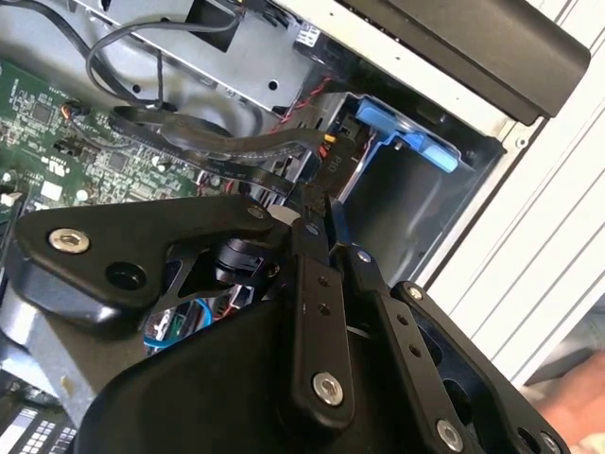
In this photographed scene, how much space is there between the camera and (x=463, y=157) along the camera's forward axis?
16.5 centimetres

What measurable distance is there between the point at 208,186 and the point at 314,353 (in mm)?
240

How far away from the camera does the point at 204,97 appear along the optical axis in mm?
281

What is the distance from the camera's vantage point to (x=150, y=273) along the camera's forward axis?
0.239ft

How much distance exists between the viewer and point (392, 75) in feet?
0.446

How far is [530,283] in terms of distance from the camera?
375mm

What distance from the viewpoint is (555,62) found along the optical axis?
5.45 inches

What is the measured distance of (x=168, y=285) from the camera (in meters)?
0.093

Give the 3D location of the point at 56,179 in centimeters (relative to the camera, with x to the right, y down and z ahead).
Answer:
(-18.7, -3.6, 28.2)

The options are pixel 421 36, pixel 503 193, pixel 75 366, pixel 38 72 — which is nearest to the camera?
pixel 75 366

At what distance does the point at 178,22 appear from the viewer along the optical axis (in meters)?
0.182

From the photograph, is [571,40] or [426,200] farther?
[426,200]

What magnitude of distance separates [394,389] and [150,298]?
0.051 metres

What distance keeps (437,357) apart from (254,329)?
0.054m

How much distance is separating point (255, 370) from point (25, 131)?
0.964ft

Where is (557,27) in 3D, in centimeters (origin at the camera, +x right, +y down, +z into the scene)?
(9.7, -7.5, 14.0)

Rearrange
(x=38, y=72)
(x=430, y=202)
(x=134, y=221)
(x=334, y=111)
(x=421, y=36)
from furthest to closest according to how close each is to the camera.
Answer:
(x=38, y=72) → (x=430, y=202) → (x=334, y=111) → (x=421, y=36) → (x=134, y=221)

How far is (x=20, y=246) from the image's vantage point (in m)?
0.065

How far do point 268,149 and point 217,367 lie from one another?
0.097 m

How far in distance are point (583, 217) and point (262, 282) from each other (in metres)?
0.372

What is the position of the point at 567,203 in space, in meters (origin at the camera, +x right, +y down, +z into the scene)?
(0.250, -0.021, 0.348)

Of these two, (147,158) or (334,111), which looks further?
(147,158)

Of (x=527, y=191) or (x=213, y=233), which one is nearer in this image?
(x=213, y=233)
